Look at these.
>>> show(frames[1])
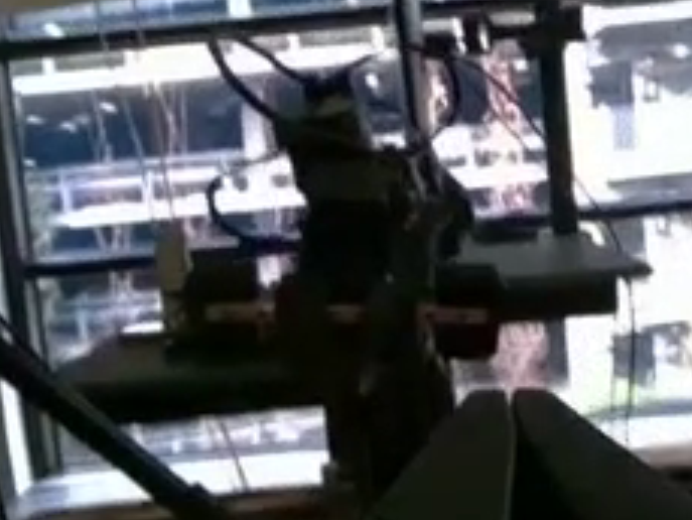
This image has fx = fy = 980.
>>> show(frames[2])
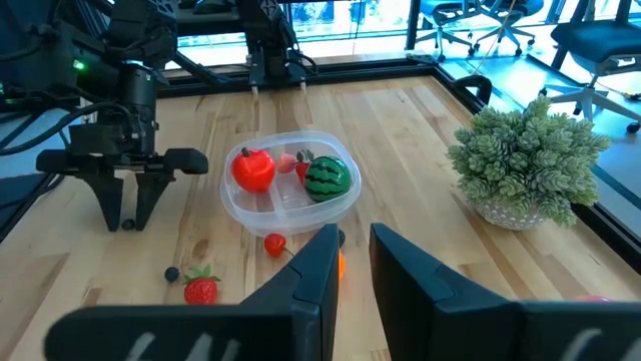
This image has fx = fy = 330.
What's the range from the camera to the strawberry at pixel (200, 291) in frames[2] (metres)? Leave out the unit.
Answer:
0.31
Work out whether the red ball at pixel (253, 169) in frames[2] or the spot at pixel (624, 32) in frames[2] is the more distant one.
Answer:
spot at pixel (624, 32) in frames[2]
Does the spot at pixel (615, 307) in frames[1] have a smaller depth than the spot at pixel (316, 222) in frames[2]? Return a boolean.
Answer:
false
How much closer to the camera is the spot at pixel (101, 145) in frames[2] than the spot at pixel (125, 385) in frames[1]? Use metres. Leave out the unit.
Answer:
0.82
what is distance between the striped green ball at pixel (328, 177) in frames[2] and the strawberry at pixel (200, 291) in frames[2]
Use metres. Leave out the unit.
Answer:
0.19
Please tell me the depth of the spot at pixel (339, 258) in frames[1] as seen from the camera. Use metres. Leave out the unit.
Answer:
0.60
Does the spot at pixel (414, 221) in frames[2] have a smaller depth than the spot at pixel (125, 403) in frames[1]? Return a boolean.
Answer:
true
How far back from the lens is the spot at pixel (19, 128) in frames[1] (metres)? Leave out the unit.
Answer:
3.48
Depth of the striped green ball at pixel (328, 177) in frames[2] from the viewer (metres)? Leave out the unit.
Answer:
0.40
